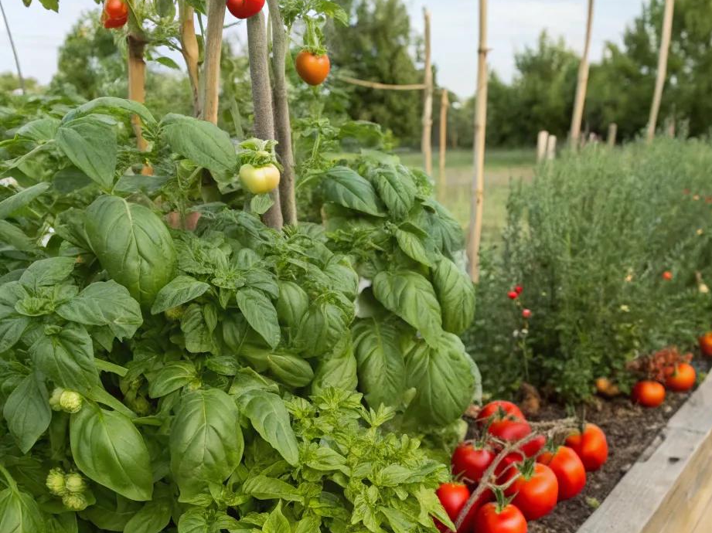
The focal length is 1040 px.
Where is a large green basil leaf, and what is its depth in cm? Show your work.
Location: (132, 246)
Endpoints: (101, 198), (158, 289)
Span in pixels = sqrt((158 - 101)**2 + (289 - 198)**2) = 107 px
Real span ~ 10.0 cm
Distance = focal length * real span / span in pixels = 1040 * 10.0 / 107 = 97.2 cm
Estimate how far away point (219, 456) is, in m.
0.960
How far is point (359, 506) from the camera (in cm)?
99.7
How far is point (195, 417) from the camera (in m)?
0.957
